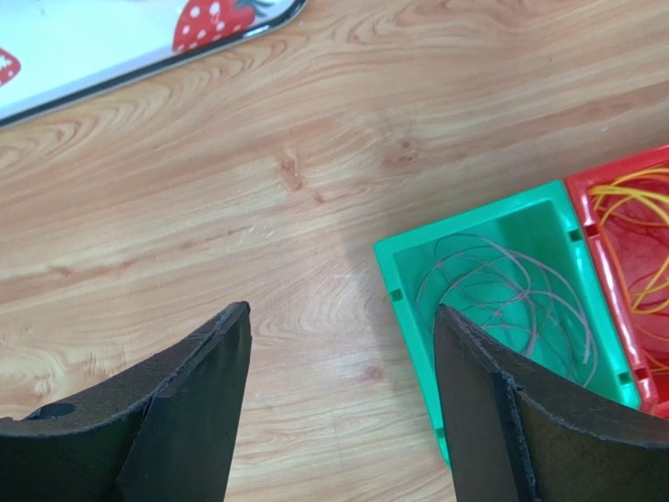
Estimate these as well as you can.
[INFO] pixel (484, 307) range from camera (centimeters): 37.8
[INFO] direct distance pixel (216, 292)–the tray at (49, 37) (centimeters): 25.6
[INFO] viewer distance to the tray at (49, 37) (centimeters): 42.7
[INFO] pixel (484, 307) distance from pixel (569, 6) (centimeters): 23.2
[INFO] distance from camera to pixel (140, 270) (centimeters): 42.0
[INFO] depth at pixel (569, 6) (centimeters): 37.1
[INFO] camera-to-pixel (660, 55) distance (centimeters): 36.2
